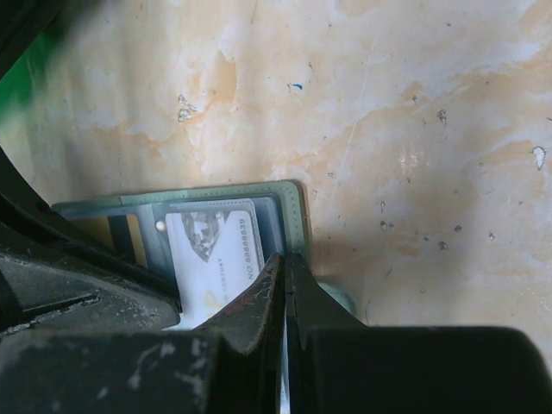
### What's the camera depth reading for the point at (547, 181)?
1) 4.1 inches
2) 0.9 inches
3) 0.4 inches
4) 1.9 inches
1)

### am i right that the point at (38, 91) is further from camera than the point at (25, 290)
1) Yes
2) No
1)

### What is the distance between the point at (45, 182) and the point at (195, 186), measured point to point?
1) 4.9 inches
2) 2.8 inches
1)

### Estimate, in the real 3D scene, the distance from the point at (38, 91) to the point at (257, 47).
1) 27.8 inches
2) 16.7 inches
3) 6.1 inches
4) 10.1 inches
3)

### Quick one: the point at (257, 47) or the point at (45, 182), which is farther out from the camera?
1) the point at (257, 47)
2) the point at (45, 182)
2)

### the point at (195, 186) or the point at (535, 52) nearer to camera
1) the point at (195, 186)
2) the point at (535, 52)
2)

